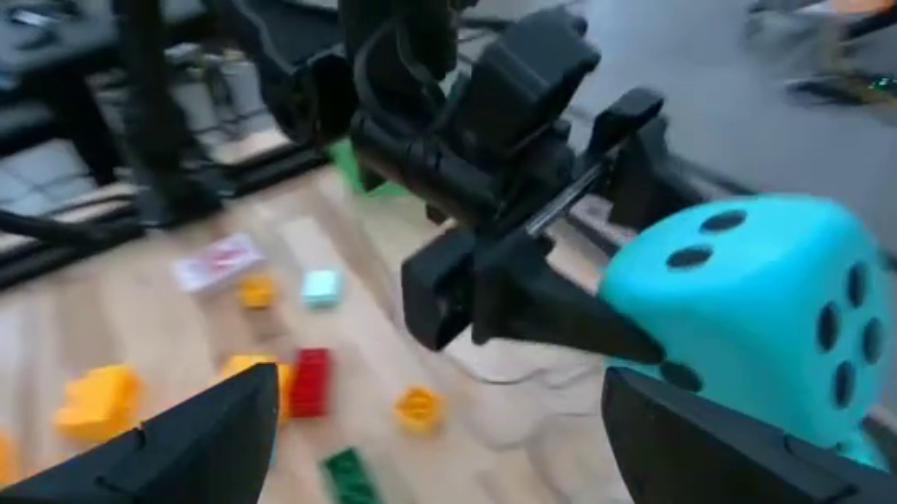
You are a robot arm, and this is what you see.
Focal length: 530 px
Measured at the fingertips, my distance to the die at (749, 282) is 0.13 meters.
